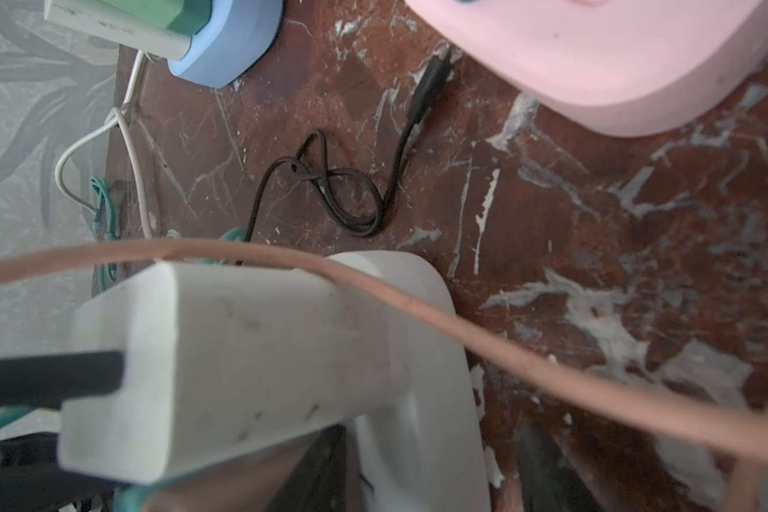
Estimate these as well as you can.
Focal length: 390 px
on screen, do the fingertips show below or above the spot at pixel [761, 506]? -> above
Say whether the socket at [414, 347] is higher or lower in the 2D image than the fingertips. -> higher
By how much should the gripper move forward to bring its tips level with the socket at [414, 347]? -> 0.020 m
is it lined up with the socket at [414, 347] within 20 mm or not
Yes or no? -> yes
